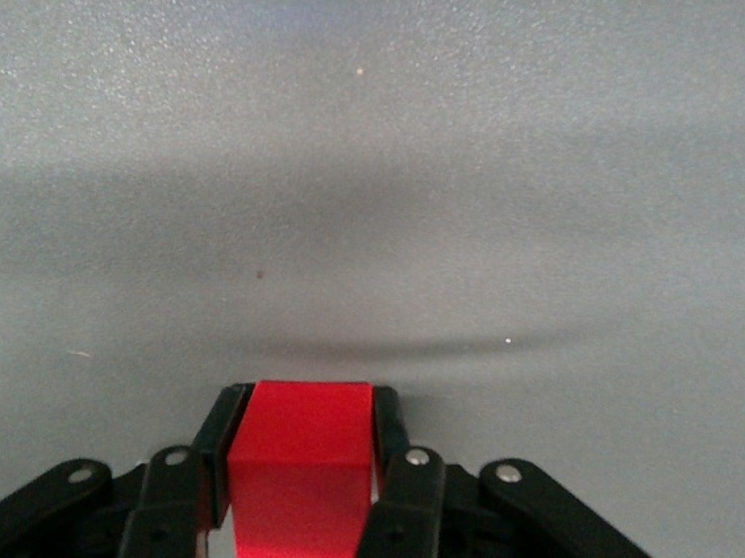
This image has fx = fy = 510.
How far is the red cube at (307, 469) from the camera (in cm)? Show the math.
Real size ≈ 3.5 cm
Edges: (227, 469), (374, 469)
Apparent size = 374 - 227 = 147 px
Distance from the camera = focal length * real size / apparent size = 510 * 3.5 / 147 = 12.1 cm
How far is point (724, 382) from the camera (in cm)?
15.4
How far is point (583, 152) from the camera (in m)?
0.137
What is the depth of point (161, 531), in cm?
8.7
